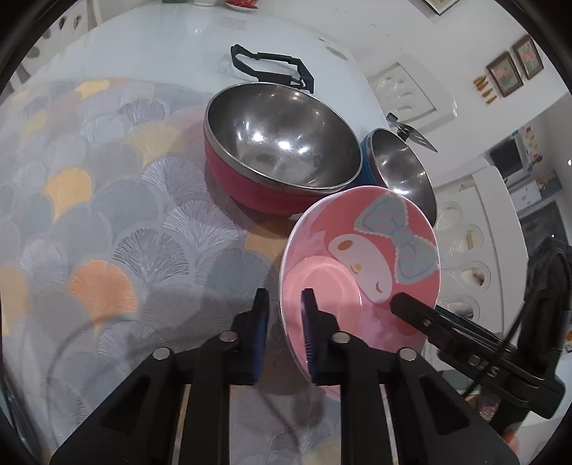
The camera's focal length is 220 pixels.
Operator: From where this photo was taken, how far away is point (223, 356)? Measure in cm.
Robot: about 6.7 centimetres
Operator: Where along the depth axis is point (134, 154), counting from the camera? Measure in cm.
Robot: about 14.6 centimetres
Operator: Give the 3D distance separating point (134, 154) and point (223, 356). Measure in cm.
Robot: about 17.6 centimetres
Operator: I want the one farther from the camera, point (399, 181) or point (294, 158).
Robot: point (399, 181)
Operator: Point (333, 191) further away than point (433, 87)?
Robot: no
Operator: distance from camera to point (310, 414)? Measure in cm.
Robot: about 13.8 centimetres
